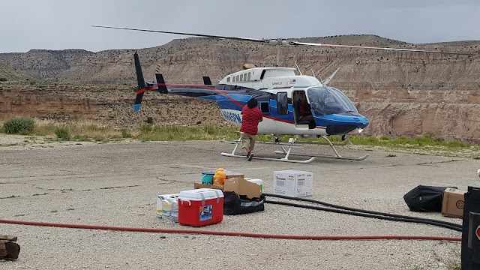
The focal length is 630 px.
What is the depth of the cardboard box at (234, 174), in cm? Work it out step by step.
Edges: (225, 174), (244, 174)
Physical span ≈ 29.8 cm
Apparent span = 244 - 225 = 19 px
Distance from the camera = focal length · physical span / apparent span = 630 · 29.8 / 19 = 988.1 cm
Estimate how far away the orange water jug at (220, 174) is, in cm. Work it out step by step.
Edges: (219, 166), (219, 185)
Physical span ≈ 30.1 cm
Apparent span = 185 - 166 = 19 px
Distance from the camera = focal length · physical span / apparent span = 630 · 30.1 / 19 = 998.1 cm
